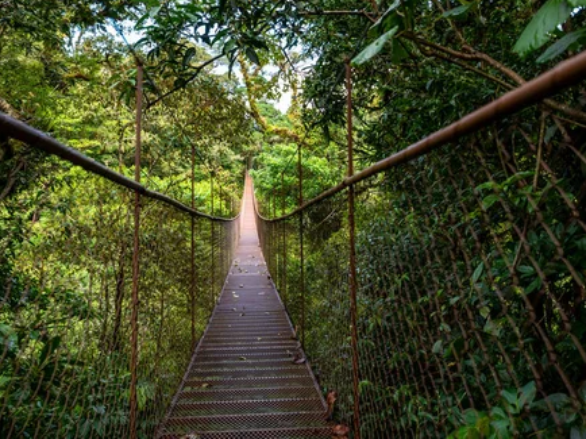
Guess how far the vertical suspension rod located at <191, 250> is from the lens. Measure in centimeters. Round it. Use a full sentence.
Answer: Along the camera's viewing axis, the vertical suspension rod located at <191, 250> is 390 centimeters out.
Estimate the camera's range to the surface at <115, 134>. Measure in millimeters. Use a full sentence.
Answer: Looking through the camera, the surface at <115, 134> is about 5144 millimeters away.
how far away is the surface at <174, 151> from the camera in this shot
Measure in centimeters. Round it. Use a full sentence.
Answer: The surface at <174, 151> has a depth from the camera of 551 centimeters.
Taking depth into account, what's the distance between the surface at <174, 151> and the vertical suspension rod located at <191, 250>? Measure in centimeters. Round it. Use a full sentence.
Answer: The straight-line distance between the surface at <174, 151> and the vertical suspension rod located at <191, 250> is 185 centimeters.
